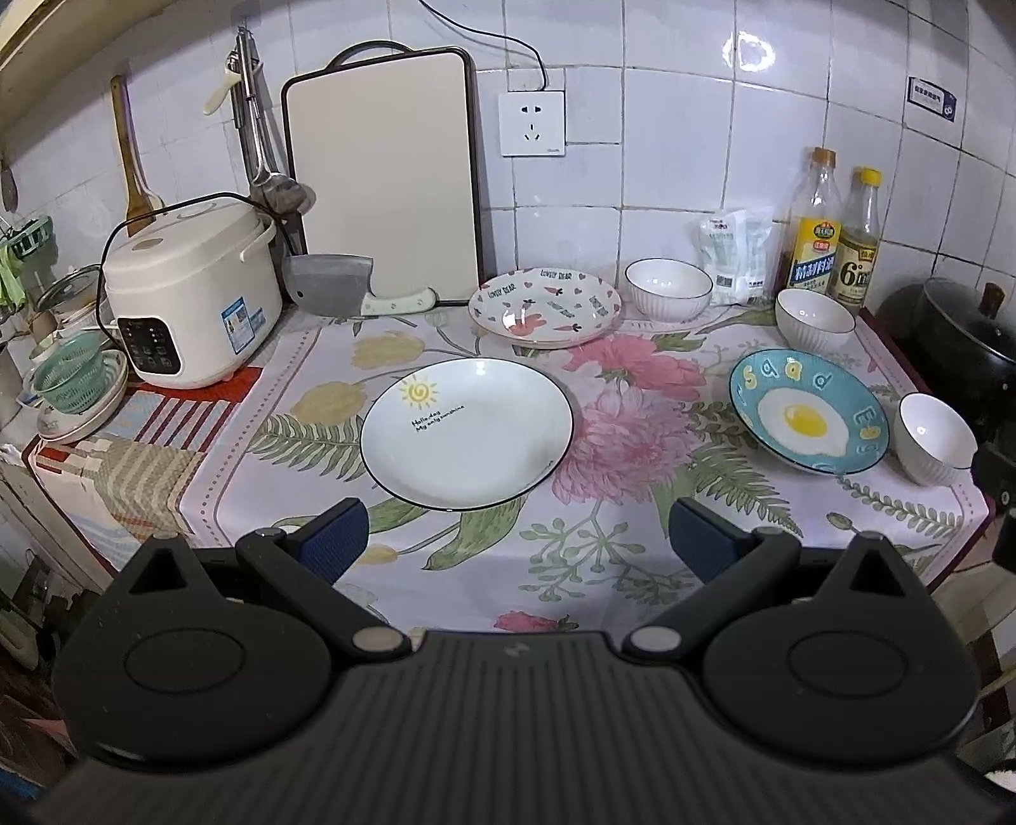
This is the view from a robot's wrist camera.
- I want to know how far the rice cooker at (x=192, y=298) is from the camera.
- 47.2 centimeters from the camera.
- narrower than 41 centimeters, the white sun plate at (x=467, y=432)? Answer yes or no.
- yes
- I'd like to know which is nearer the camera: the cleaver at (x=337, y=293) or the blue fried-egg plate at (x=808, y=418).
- The blue fried-egg plate, by the look of it.
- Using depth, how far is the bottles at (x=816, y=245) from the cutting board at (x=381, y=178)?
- The distance is about 61.5 centimeters.
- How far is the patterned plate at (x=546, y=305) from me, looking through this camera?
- Roughly 65.8 centimeters from the viewpoint.
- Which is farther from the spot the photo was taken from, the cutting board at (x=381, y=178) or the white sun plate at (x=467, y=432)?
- That would be the cutting board.
